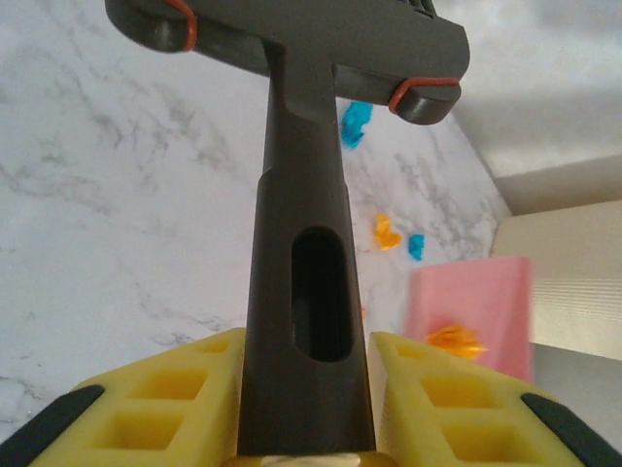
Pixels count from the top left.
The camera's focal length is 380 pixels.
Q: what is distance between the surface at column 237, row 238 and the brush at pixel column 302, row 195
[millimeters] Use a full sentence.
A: The vector from the surface at column 237, row 238 to the brush at pixel column 302, row 195 has a length of 252 millimeters.
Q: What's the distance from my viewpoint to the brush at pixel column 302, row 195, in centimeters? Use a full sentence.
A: The brush at pixel column 302, row 195 has a depth from the camera of 8.6 centimeters.
